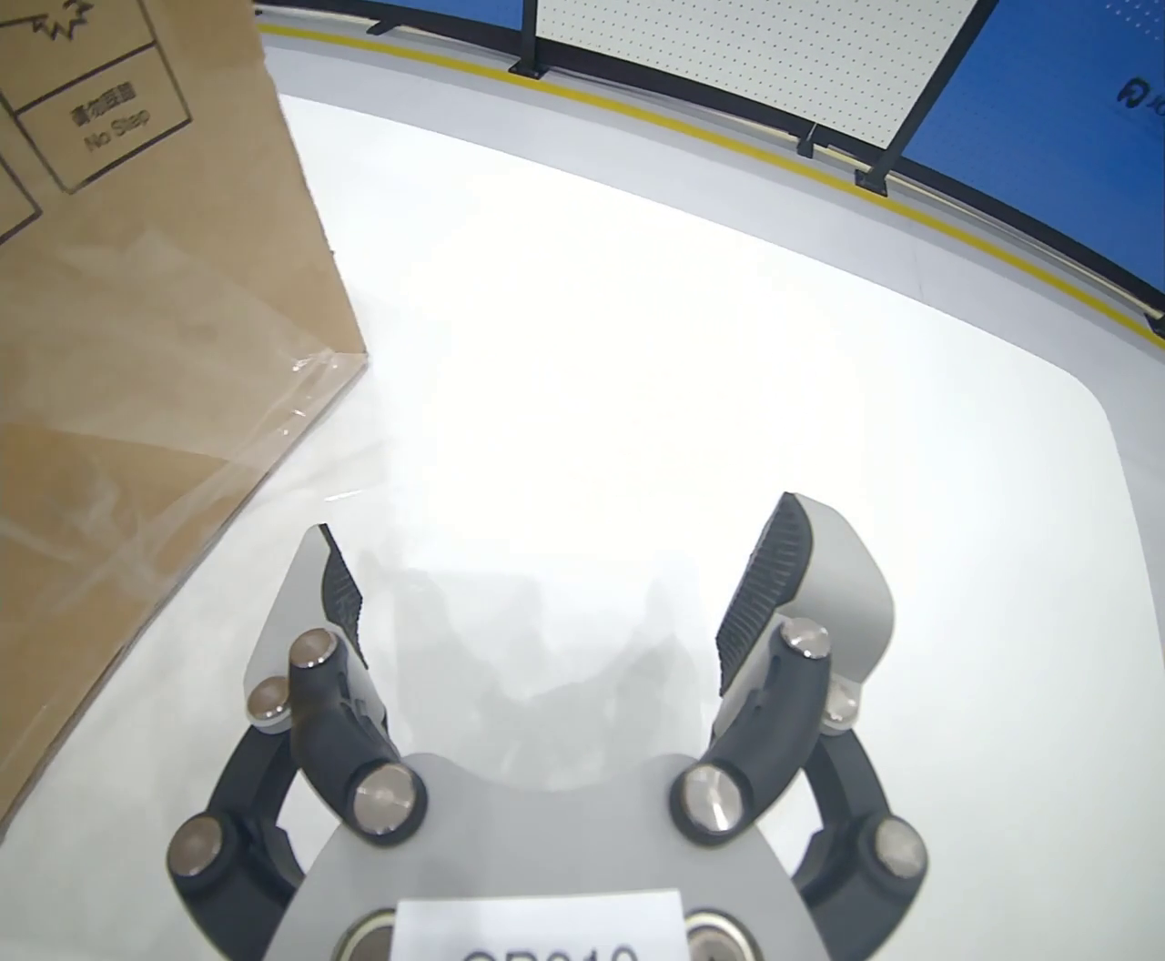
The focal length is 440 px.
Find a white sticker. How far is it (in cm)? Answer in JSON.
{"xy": [641, 925], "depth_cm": 4.6}
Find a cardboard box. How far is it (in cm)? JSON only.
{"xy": [179, 328], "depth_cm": 11.3}
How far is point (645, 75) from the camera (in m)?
1.723
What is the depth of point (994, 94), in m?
1.332
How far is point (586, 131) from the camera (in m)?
1.586
